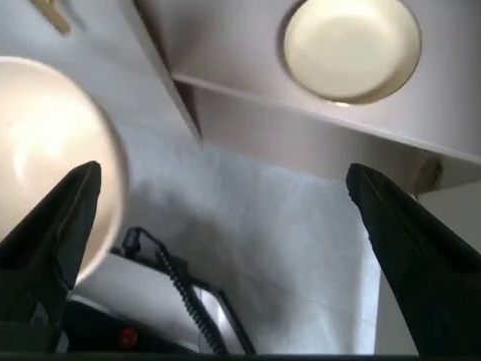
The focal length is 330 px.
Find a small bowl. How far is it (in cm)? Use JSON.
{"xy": [352, 48], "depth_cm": 37.6}
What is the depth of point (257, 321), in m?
0.706
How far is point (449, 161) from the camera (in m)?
0.441
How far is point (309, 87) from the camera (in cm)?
37.4
